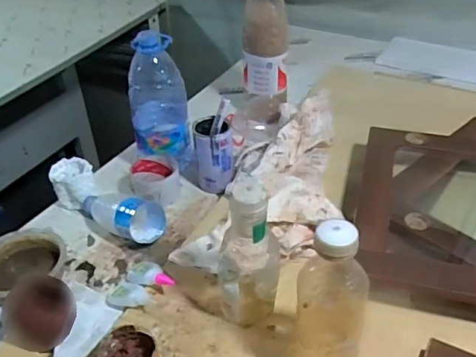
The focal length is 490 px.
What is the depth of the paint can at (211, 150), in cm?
83.7
